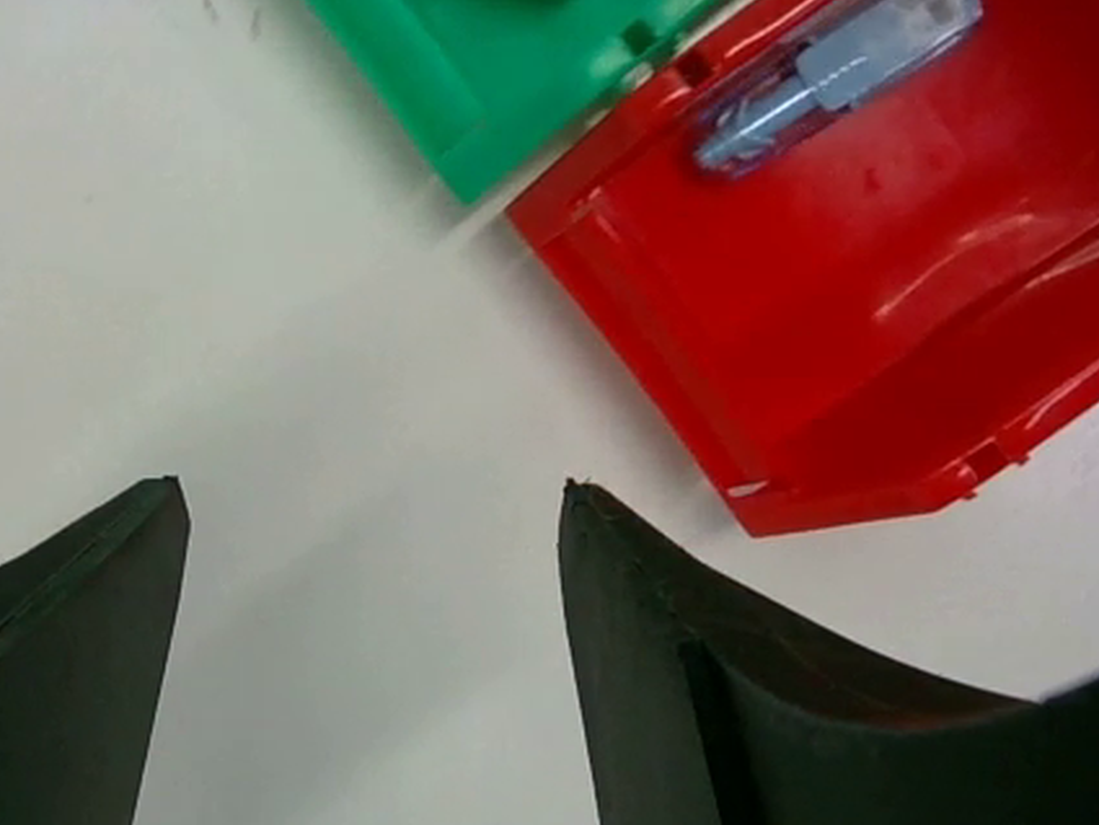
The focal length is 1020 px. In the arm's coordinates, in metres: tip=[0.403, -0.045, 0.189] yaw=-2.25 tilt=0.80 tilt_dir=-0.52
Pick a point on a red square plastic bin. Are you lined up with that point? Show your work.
Red square plastic bin: pixel (859, 324)
Going straight down, the gripper lands at: (474, 389)
Error right in the image ≈ 0.116 m
Error up in the image ≈ 0.020 m
Image right, in the arm's axes = (cos(yaw), sin(yaw)) = (cos(-2.25), sin(-2.25)) = (-0.628, -0.778)
Image up, in the arm's axes = (-sin(yaw), cos(yaw)) = (0.778, -0.628)
Move = error right · image right + error up · image up = 0.116 · (-0.628, -0.778) + 0.020 · (0.778, -0.628) = (-0.057, -0.103) m
Target = tip + move = (0.403, -0.045) + (-0.057, -0.103) = (0.346, -0.148) m
Distance to move = √((-0.057)² + (-0.103)²) = 0.118 m
Lined up (within 0.02 m)? 0.118 ≥ 0.02, so no
